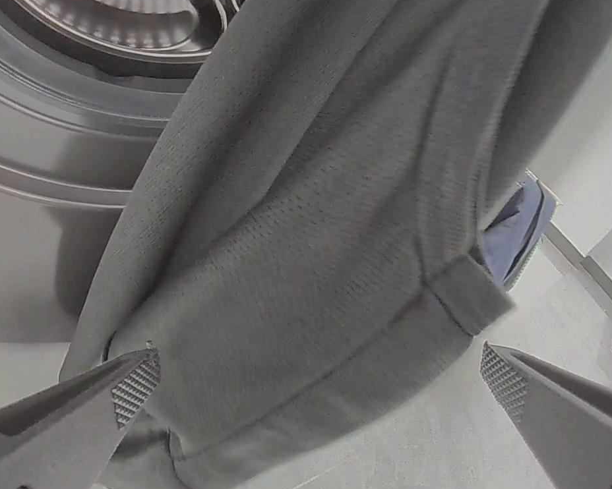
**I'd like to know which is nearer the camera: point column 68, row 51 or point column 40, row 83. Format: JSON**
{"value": "point column 40, row 83"}

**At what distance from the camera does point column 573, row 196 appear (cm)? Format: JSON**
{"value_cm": 176.5}

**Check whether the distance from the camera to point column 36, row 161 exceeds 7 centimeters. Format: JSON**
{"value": true}

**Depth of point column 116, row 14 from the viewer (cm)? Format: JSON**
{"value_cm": 32.9}

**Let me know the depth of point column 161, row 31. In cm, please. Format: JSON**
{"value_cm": 37.7}

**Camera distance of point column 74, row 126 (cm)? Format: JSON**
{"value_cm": 17.0}

